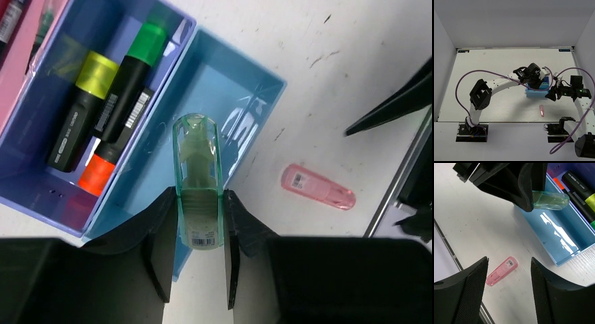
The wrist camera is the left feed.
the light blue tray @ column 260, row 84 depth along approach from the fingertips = 10.7 cm
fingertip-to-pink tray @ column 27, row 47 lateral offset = left 15.1 cm
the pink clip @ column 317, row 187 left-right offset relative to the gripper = right 11.3 cm
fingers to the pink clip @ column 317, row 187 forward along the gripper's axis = 7.0 cm
